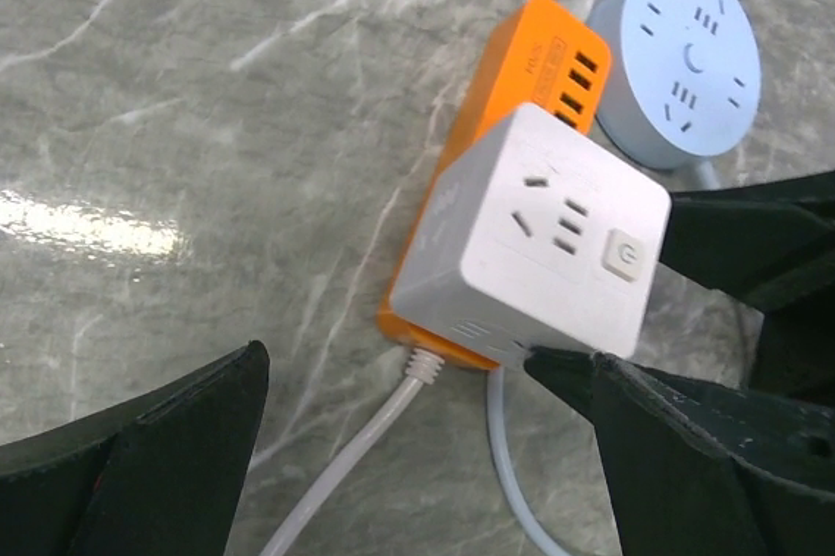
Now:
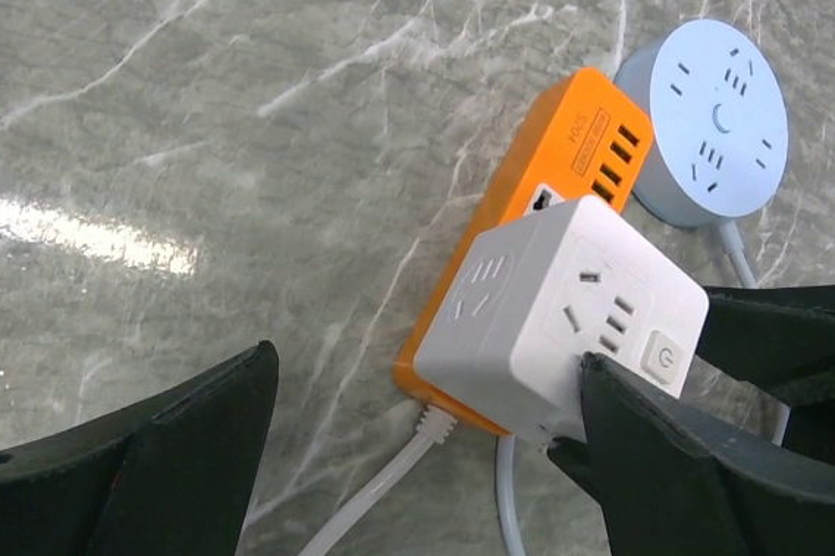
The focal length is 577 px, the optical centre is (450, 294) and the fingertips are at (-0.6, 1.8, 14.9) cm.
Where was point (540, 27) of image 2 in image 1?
out of view
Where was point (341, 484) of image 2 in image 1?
[335, 430]
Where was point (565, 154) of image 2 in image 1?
[524, 85]
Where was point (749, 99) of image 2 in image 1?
[720, 37]
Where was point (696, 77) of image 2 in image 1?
[666, 16]
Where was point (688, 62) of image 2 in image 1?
[658, 2]
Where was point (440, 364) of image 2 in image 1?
[411, 295]
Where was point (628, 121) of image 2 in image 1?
[585, 47]
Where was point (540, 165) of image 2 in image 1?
[500, 97]
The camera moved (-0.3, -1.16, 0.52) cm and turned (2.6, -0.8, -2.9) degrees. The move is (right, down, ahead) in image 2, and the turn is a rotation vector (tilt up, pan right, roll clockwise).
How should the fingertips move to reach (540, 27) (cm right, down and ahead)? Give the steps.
Match in image 1: out of view, so can't triangulate
Depth by eye ≈ 27.5 cm
Right of the camera ≈ 4.4 cm
Down from the camera ≈ -12.9 cm
From the fingertips = (right, down, depth) − fingertips = (4.4, -12.9, 27.5) − (-0.6, 1.8, 14.9) = (5.0, -14.7, 12.6) cm
Between the fingers? no
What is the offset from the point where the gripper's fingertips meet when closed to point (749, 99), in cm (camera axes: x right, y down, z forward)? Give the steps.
Match in image 1: (720, 37)
Lens distortion: small
Corrected for the turn = (720, 37) rotated by (-2.6, 0.8, 2.9) degrees = (737, 80)
Shift in y = 80 − 99 = -19 px
Pixels from centre = 80 − 294 = -214 px
Depth = (focal length × move down − pixels from centre × move ahead) ÷ shift = (577 × (-1.16) − (-214) × 0.52) ÷ (-19) = (-669.32 − (-111.28)) ÷ (-19) = -558.04 ÷ (-19) = 29.4 cm
Right of the camera ≈ 15.4 cm
Down from the camera ≈ -10.1 cm
From the fingertips = (right, down, depth) − fingertips = (15.4, -10.1, 29.4) − (-0.6, 1.8, 14.9) = (16.0, -11.9, 14.5) cm
Between the fingers? no
